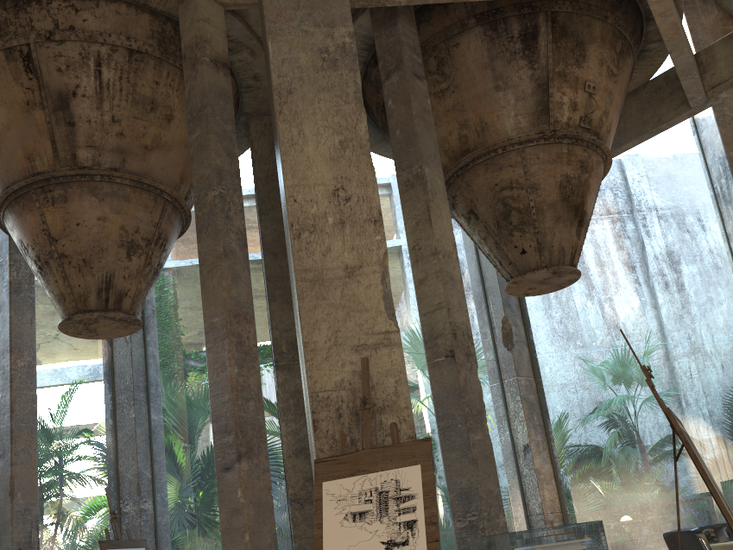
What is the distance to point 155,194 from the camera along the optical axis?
307 inches

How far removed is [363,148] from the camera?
5.30 m

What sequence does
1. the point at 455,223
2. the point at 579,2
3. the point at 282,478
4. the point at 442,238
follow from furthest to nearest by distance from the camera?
the point at 455,223, the point at 282,478, the point at 579,2, the point at 442,238

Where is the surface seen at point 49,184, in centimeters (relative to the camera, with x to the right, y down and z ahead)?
(-303, -86, 737)

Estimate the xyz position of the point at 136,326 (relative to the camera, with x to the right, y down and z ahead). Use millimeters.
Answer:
(-2406, 545, 7913)

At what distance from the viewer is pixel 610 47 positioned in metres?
8.25

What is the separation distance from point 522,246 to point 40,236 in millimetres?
4878

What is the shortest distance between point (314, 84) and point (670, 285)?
5189 centimetres

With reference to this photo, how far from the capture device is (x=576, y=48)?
8.00m

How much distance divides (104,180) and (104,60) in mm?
1109

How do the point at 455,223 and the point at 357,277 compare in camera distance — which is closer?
the point at 357,277

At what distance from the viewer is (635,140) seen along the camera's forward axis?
392 inches

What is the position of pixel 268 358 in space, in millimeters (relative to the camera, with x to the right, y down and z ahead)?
(-5618, 4827, 43372)

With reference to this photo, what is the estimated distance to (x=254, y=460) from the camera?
590cm

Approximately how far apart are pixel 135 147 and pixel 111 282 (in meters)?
1.35

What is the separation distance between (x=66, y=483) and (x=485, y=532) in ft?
133

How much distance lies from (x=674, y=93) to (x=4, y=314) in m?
8.62

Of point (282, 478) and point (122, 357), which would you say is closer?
point (122, 357)

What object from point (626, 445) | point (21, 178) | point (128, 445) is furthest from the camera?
point (626, 445)

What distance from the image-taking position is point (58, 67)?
7.30 meters

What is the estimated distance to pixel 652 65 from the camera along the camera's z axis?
964cm

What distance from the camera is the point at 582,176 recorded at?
8.15m

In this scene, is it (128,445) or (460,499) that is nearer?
(460,499)
